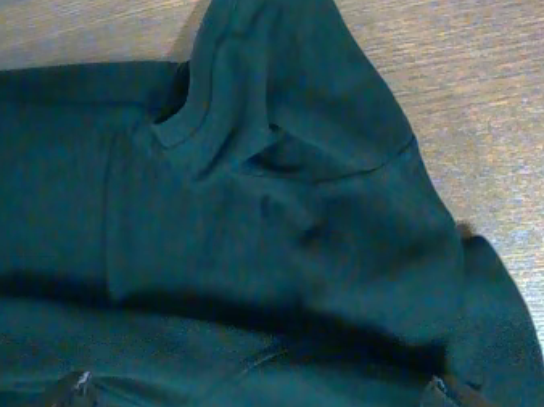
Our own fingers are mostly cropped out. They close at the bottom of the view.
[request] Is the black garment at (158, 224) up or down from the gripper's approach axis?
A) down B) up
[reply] A
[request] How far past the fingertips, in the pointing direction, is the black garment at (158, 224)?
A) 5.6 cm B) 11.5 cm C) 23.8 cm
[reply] C
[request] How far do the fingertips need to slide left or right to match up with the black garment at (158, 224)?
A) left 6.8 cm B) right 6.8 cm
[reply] A
